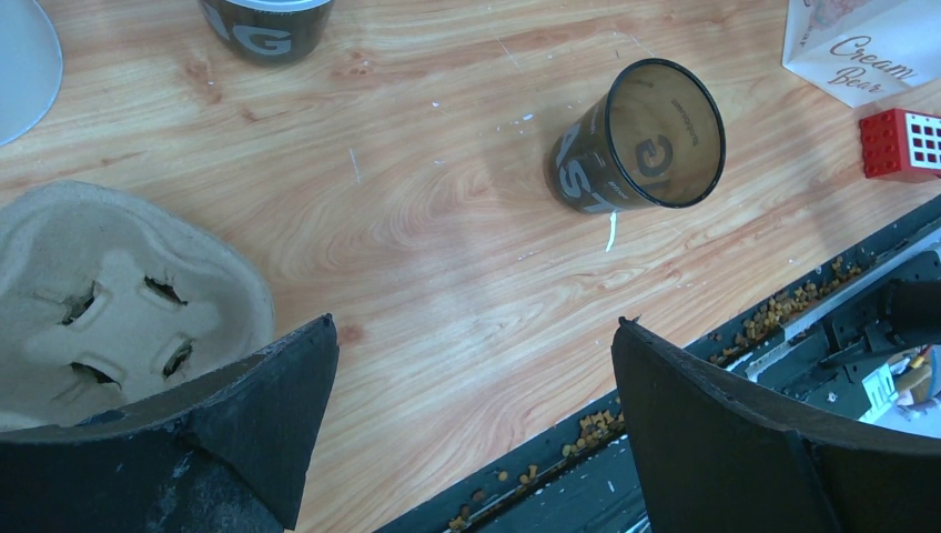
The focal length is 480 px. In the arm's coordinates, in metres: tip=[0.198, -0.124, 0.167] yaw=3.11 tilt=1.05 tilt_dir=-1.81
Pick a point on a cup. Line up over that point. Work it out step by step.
Cup: pixel (638, 156)
Going straight down, the gripper lands at: (384, 328)
Offset right in the picture ≈ 0.175 m
Offset up in the picture ≈ 0.127 m
Picture right, in the arm's axes = (cos(yaw), sin(yaw)) = (cos(3.11), sin(3.11)) = (-1.000, 0.032)
Picture up, in the arm's axes = (-sin(yaw), cos(yaw)) = (-0.032, -1.000)
Move = offset right × picture right + offset up × picture up = 0.175 × (-1.000, 0.032) + 0.127 × (-0.032, -1.000) = (-0.179, -0.121) m
Goal = tip + move = (0.198, -0.124) + (-0.179, -0.121) = (0.019, -0.245) m
Length of the move = √((-0.179)² + (-0.121)²) = 0.216 m
Lined up already (within 0.02 m)? 0.216 ≥ 0.02, so no
